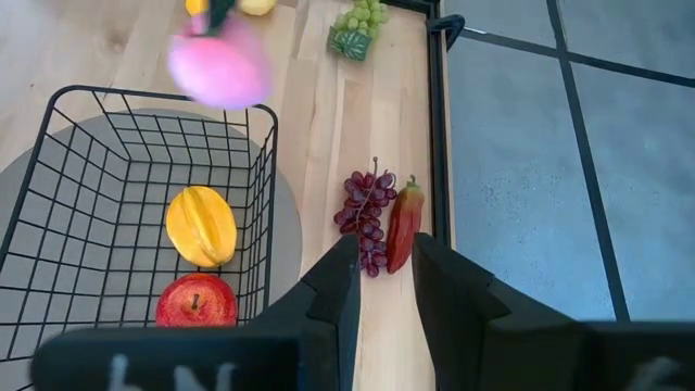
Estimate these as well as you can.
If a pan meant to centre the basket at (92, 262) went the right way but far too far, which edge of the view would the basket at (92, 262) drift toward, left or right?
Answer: right
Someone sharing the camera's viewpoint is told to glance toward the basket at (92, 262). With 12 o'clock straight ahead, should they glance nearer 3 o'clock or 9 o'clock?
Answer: 9 o'clock
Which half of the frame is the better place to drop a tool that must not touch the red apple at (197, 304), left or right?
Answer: right
